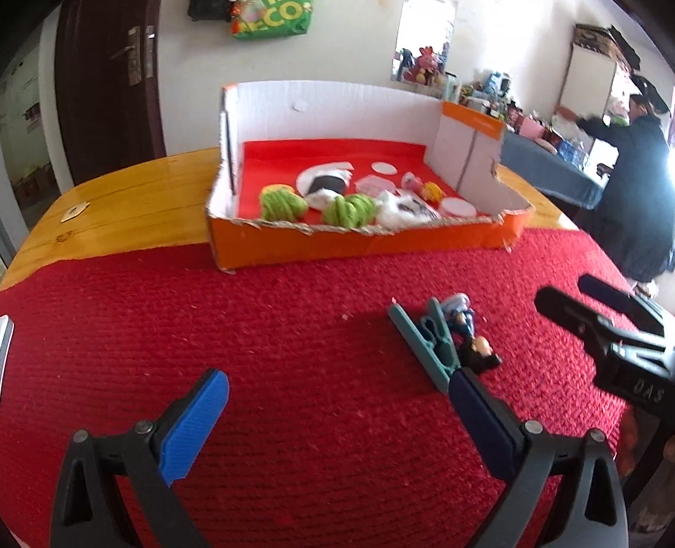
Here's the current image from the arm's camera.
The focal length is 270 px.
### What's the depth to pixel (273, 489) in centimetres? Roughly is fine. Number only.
9

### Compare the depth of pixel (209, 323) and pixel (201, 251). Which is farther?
pixel (201, 251)

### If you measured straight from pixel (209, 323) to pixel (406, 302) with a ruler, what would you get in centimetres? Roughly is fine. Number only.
12

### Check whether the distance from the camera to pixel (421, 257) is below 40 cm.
Yes.

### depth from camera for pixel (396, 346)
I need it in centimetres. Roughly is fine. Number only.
15

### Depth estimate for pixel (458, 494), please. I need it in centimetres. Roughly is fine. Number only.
9

